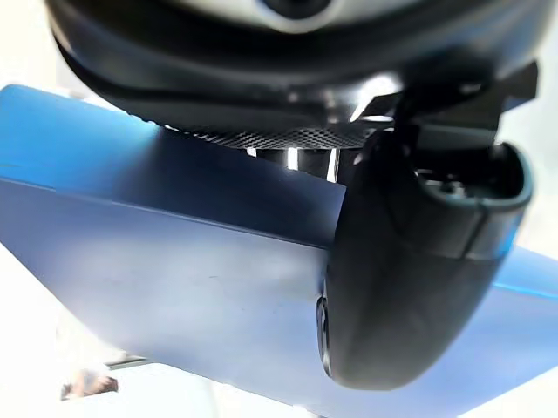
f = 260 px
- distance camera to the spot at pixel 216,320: 4.9 inches
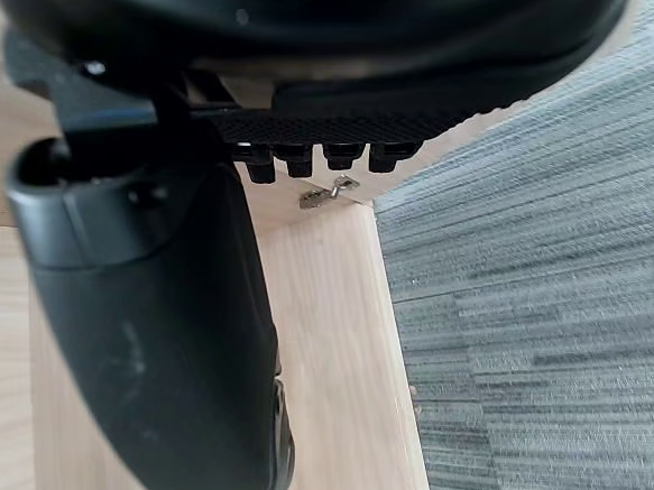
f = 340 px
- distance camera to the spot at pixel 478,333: 22.3 inches
